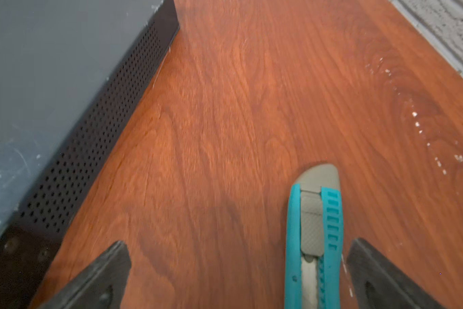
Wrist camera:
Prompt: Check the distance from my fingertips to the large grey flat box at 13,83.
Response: 211 mm

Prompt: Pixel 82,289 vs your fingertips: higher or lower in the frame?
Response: lower

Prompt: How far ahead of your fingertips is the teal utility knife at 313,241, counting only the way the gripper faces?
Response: 32 mm

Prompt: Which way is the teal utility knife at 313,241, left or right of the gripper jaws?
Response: right

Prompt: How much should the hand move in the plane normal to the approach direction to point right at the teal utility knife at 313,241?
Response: right 41 mm; down 32 mm

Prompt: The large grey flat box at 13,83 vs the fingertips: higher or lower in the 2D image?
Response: higher

